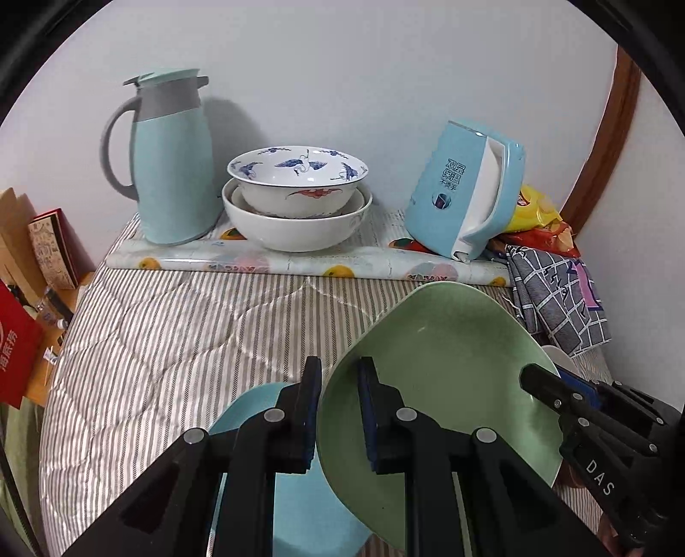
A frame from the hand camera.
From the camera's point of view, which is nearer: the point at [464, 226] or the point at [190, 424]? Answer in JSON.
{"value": "point at [190, 424]"}
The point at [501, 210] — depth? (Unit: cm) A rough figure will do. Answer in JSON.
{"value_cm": 25}
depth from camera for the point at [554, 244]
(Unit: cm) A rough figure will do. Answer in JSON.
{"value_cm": 36}
